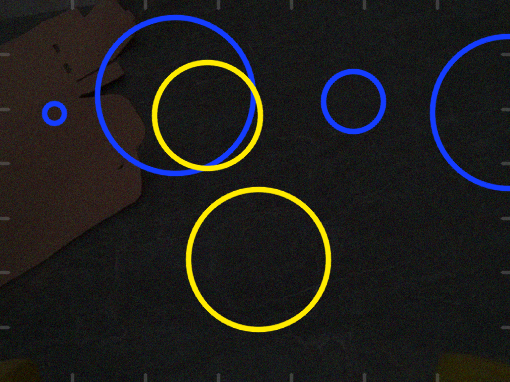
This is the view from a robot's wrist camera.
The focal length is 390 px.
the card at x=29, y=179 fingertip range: 12.1 inches
